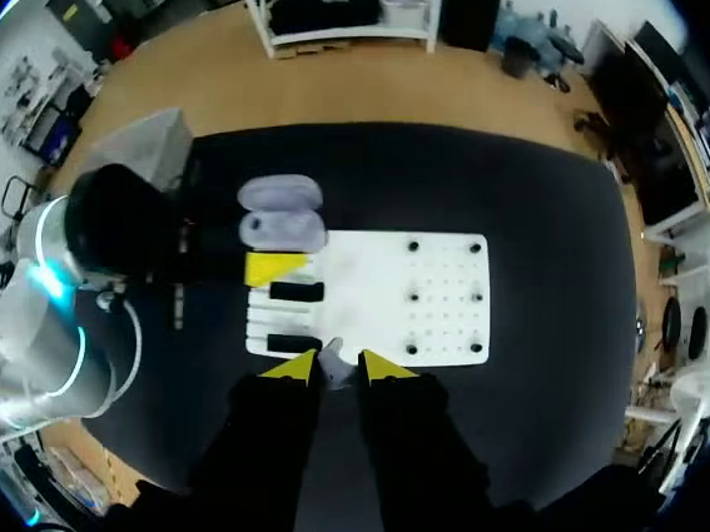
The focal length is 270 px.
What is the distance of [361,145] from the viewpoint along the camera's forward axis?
0.355 metres

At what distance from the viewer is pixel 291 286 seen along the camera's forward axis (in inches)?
11.46

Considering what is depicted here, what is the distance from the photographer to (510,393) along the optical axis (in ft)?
0.905

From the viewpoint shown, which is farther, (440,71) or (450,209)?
(440,71)

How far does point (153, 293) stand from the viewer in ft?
1.078

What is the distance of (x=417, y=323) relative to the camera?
29.8cm

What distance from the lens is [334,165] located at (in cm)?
35.1

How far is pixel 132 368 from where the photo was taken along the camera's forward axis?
0.302 metres

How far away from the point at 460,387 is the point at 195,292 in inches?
14.65

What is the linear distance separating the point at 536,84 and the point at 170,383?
242.1 cm

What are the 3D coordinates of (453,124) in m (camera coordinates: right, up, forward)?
(0.536, 0.753, 1.206)

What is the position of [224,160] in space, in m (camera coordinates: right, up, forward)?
(-0.210, 0.169, 0.368)

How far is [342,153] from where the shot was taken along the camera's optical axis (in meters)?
0.355

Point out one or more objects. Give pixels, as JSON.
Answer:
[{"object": "small white earbud", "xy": [333, 367]}]

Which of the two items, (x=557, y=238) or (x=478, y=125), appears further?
(x=478, y=125)

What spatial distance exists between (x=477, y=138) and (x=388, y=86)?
1.254 meters

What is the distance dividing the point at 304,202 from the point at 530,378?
1.153ft

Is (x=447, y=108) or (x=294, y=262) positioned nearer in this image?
(x=294, y=262)
